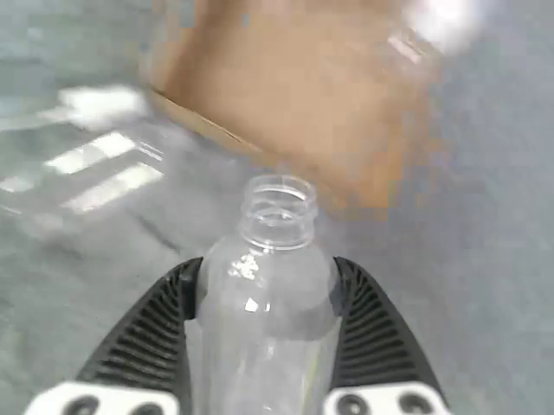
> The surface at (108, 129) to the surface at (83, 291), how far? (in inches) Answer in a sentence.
Between the surface at (108, 129) and the surface at (83, 291), the distance is 4.3 inches.
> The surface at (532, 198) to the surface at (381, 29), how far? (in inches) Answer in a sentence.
Between the surface at (532, 198) and the surface at (381, 29), the distance is 7.2 inches.
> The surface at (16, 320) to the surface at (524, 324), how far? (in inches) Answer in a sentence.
Between the surface at (16, 320) and the surface at (524, 324), the distance is 14.5 inches.
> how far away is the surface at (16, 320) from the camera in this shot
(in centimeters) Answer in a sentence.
Along the camera's viewing axis, the surface at (16, 320) is 25.2 centimeters out.
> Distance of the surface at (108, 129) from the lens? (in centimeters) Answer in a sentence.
Relative to the camera, the surface at (108, 129) sits at a depth of 26.6 centimeters.
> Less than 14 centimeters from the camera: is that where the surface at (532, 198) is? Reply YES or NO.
NO
